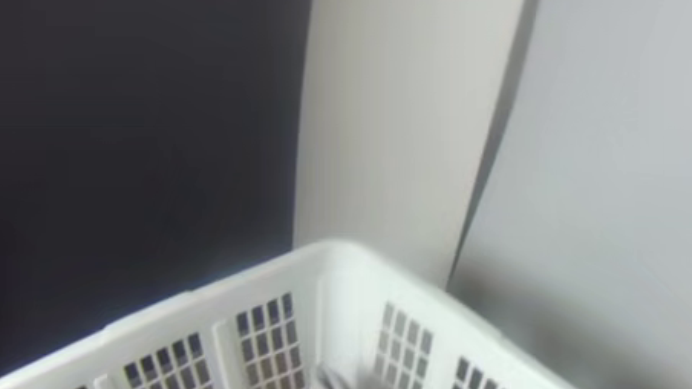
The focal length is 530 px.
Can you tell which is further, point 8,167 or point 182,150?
point 182,150

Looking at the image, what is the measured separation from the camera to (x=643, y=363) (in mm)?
632

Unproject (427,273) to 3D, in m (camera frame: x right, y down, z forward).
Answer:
(0.157, 0.151, 0.997)

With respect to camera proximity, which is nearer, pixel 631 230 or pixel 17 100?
pixel 631 230

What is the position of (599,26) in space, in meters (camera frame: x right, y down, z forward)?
(0.318, -0.234, 0.616)

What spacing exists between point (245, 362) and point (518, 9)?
2.016 ft

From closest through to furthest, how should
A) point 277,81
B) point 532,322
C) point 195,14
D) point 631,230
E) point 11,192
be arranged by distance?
point 631,230
point 532,322
point 11,192
point 195,14
point 277,81

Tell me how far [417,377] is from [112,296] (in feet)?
2.687

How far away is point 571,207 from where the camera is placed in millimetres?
706

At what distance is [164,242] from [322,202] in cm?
38.8

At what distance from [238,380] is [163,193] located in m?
0.623

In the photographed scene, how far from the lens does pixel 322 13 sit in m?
1.136

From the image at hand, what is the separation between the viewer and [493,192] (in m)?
0.828

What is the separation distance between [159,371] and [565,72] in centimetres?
64.5

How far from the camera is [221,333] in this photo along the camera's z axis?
0.598 m

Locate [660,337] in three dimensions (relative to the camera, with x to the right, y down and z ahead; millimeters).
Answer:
(425, 186, 607)

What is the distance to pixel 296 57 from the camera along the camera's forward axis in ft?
3.969

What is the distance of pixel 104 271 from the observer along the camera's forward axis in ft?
3.604

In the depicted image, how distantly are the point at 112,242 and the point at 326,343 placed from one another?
64.3 cm

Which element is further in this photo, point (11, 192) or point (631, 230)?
point (11, 192)

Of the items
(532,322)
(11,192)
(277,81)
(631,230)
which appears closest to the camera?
(631,230)

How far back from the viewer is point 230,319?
1.982 ft

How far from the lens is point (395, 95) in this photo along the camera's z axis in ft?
3.236
